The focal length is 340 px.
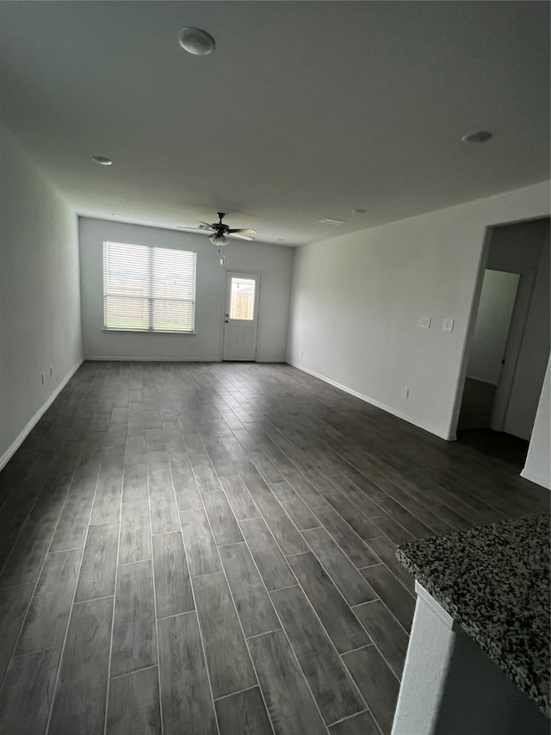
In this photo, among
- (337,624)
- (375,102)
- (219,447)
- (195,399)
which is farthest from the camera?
(195,399)

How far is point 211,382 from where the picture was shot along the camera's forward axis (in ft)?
19.8

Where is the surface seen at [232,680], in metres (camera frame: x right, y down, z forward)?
(-0.17, 1.23, 1.36)

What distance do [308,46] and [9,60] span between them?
169cm

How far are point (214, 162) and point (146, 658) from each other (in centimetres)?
356

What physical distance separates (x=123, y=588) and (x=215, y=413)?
2761 millimetres

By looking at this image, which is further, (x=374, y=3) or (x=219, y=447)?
(x=219, y=447)

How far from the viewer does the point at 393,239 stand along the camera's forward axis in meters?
4.98

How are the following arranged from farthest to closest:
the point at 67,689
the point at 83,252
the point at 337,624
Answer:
the point at 83,252 → the point at 337,624 → the point at 67,689

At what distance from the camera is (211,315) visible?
7641 millimetres

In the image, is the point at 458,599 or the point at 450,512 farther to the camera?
the point at 450,512

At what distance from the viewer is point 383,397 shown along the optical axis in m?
5.15

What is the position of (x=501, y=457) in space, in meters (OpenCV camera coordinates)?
(2.45, 0.97, 3.75)

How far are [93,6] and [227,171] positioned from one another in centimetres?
196

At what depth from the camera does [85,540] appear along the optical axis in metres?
2.06

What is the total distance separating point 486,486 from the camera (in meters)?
3.06

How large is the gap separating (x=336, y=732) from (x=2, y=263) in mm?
3534

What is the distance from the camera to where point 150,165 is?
10.9ft

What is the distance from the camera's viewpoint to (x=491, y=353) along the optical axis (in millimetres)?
6984

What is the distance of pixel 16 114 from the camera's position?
2.54 m

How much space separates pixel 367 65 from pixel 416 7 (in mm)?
383

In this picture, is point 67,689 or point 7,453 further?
point 7,453

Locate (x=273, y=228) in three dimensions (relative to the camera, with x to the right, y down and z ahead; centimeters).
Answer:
(-4, -243, 605)
